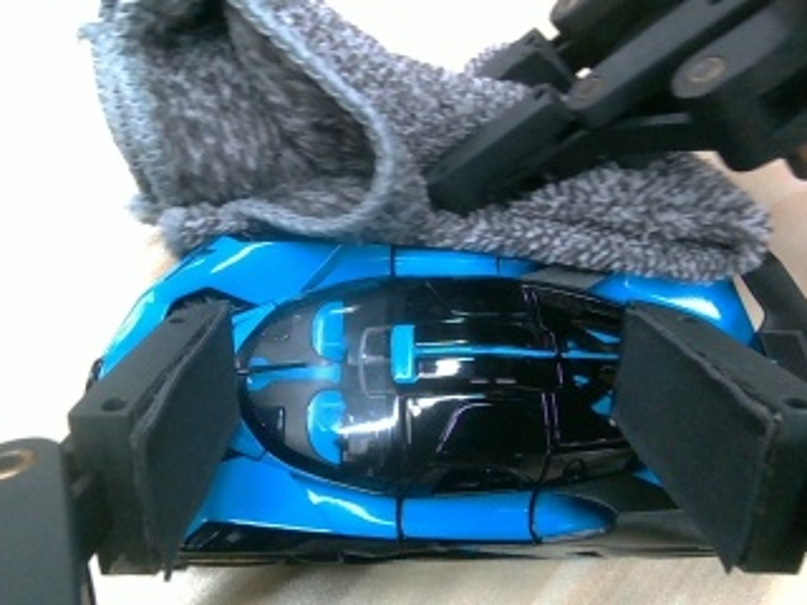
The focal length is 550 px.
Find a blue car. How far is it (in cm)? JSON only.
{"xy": [427, 444], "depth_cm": 8.7}
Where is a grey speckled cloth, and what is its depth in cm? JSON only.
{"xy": [281, 124], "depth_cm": 11.7}
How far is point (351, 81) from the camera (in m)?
0.11
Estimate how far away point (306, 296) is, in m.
0.10
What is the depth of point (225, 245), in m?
0.10
